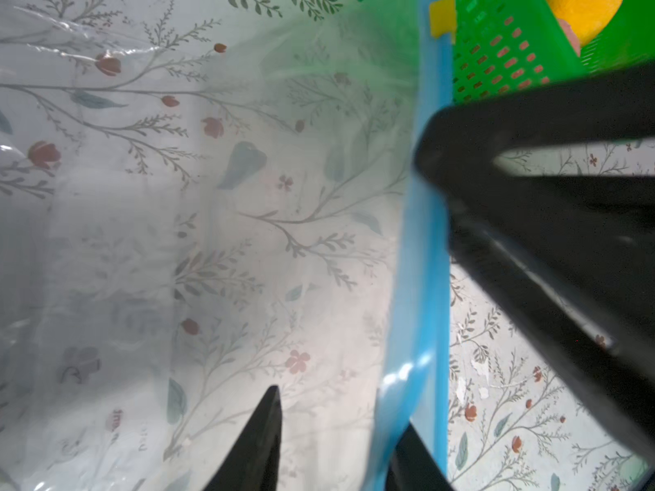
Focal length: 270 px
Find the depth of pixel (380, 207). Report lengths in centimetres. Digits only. 19.6
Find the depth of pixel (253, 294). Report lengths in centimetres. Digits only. 16.0
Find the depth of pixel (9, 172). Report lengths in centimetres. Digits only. 12.6
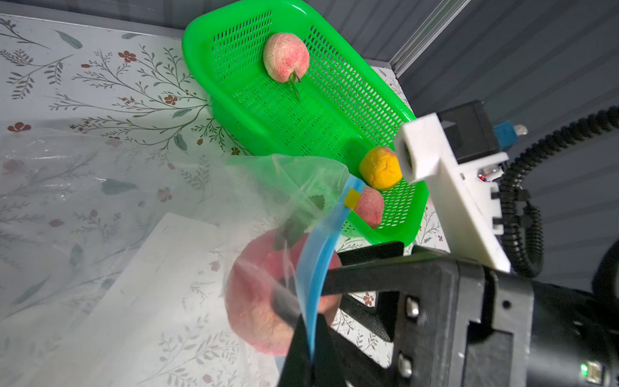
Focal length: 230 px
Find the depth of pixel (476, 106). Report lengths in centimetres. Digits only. 11.2
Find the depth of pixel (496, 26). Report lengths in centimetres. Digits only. 50.6
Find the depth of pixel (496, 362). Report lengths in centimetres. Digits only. 8.1
